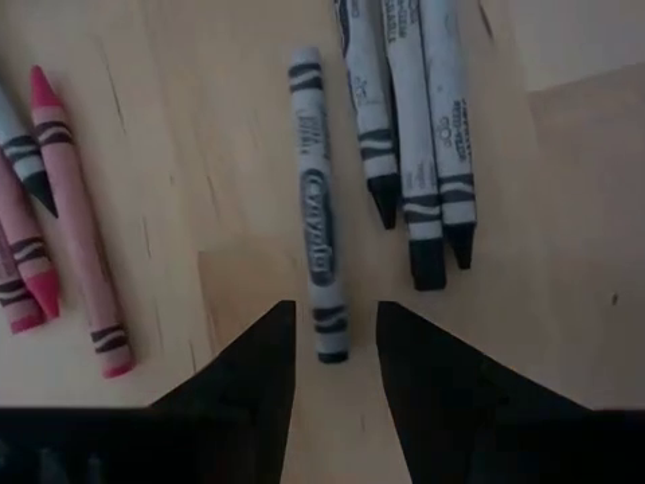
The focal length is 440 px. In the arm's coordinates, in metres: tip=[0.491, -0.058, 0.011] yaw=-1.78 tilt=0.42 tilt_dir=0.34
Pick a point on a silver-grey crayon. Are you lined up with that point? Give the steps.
Silver-grey crayon: at (307, 71)
Going straight down, the gripper lands at: (345, 321)
Gap right in the picture ~ -0.009 m
Gap up in the picture ~ 0.062 m
Picture right, in the arm's axes = (cos(yaw), sin(yaw)) = (cos(-1.78), sin(-1.78)) = (-0.208, -0.978)
Picture up, in the arm's axes = (-sin(yaw), cos(yaw)) = (0.978, -0.208)
Move = gap right * picture right + gap up * picture up = -0.009 * (-0.208, -0.978) + 0.062 * (0.978, -0.208) = (0.063, -0.004) m
New position = tip + move = (0.491, -0.058) + (0.063, -0.004) = (0.554, -0.062) m
Distance to move = sqrt(0.063**2 + (-0.004)**2) = 0.063 m
Lined up (within 0.02 m)? 0.063 >= 0.02, so no
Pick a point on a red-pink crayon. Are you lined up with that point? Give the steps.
Red-pink crayon: at (53, 135)
Going straight down, the gripper lands at: (345, 321)
Gap right in the picture ~ -0.082 m
Gap up in the picture ~ 0.050 m
Picture right, in the arm's axes = (cos(yaw), sin(yaw)) = (cos(-1.78), sin(-1.78)) = (-0.208, -0.978)
Picture up, in the arm's axes = (-sin(yaw), cos(yaw)) = (0.978, -0.208)
Move = gap right * picture right + gap up * picture up = -0.082 * (-0.208, -0.978) + 0.050 * (0.978, -0.208) = (0.066, 0.070) m
New position = tip + move = (0.491, -0.058) + (0.066, 0.070) = (0.557, 0.012) m
Distance to move = sqrt(0.066**2 + 0.070**2) = 0.096 m
Lined up (within 0.02 m)? 0.096 >= 0.02, so no
